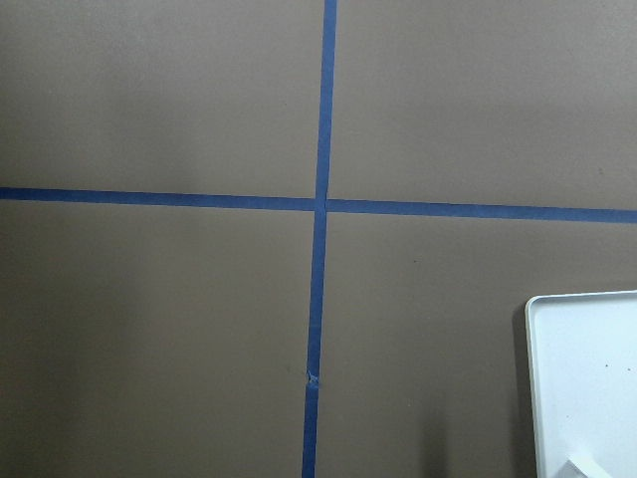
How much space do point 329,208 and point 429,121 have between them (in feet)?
0.327

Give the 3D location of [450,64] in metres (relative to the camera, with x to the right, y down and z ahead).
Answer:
(0.100, -0.134, 0.351)

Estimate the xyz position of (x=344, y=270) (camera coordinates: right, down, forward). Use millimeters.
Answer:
(20, 22, 351)

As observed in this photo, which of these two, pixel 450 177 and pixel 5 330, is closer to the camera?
pixel 450 177

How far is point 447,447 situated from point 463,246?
14.7 centimetres

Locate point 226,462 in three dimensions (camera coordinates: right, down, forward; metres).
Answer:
(-0.070, 0.167, 0.350)

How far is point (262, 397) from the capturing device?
351 mm

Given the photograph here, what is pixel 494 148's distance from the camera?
0.345 m

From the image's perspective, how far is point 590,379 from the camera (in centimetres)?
33.0

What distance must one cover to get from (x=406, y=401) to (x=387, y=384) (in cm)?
1.8

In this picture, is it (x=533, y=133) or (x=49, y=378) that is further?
(x=49, y=378)

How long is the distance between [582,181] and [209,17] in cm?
31.3

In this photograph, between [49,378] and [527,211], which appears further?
[49,378]

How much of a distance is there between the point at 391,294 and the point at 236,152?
0.162 metres

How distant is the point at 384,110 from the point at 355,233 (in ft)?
0.318

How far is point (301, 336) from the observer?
1.151 ft

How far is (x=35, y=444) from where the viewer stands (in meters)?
0.364

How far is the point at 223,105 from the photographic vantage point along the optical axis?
365 millimetres

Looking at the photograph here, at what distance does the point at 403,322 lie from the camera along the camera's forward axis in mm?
345

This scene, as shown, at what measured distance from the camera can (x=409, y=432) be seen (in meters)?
0.340

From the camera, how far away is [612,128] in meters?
0.338
